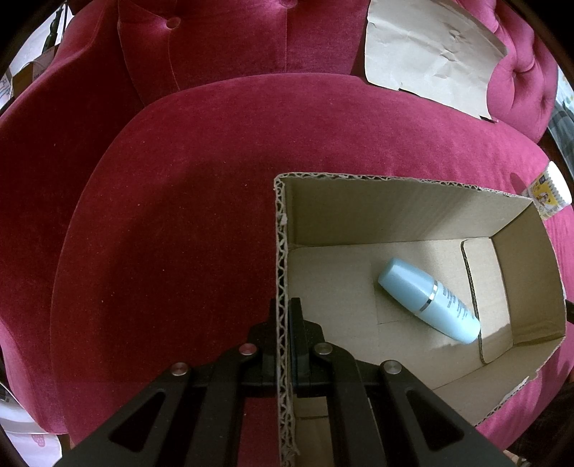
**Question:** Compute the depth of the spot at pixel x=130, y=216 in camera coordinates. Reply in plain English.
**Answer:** Somewhere near 16.5 cm.

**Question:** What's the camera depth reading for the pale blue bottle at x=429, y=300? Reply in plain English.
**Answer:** Somewhere near 10.6 cm.

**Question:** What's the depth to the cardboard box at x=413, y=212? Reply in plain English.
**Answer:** Around 10.9 cm.

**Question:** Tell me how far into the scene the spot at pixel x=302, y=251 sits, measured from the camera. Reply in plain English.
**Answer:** Roughly 14.4 cm.

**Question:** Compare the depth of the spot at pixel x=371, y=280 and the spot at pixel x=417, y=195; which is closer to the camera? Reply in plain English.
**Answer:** That's the spot at pixel x=417, y=195.

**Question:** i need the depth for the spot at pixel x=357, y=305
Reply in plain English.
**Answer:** I'd say 13.0 cm.

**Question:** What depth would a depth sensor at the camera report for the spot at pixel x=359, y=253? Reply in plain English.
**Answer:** About 14.2 cm from the camera.

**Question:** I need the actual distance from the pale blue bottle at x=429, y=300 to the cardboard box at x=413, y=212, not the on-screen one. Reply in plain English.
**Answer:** Best guess: 5.2 cm.

